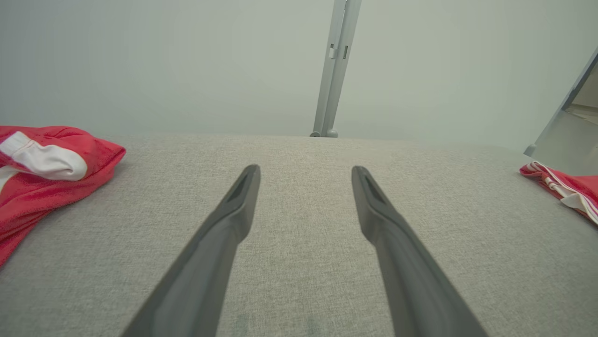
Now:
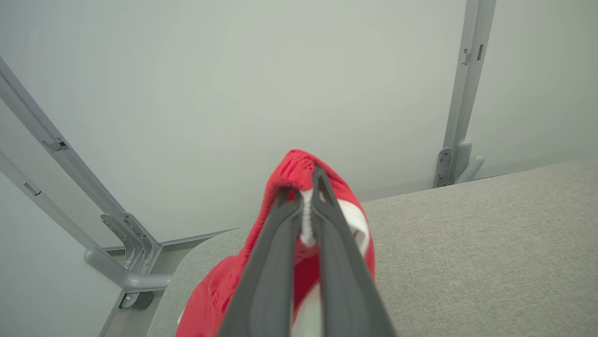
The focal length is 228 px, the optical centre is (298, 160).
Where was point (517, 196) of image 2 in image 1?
[318, 140]
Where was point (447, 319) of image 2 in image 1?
[195, 184]
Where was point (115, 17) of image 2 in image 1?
out of view
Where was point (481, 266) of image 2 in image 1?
[252, 164]
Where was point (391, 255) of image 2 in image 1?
[186, 151]
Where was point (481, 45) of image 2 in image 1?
[346, 46]
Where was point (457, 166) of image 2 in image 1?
hidden
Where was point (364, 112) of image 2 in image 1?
[244, 76]
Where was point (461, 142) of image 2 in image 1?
[329, 131]
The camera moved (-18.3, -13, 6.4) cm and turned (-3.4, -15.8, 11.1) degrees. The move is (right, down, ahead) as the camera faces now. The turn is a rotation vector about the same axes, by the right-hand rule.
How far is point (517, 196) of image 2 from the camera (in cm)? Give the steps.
Same point in image 1: (318, 140)
Lens distortion: too large to triangulate
Depth by eye ≈ 32.0 cm
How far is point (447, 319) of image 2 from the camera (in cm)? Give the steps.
Same point in image 1: (195, 184)
Lens distortion: too large to triangulate
Depth by eye ≈ 21.5 cm
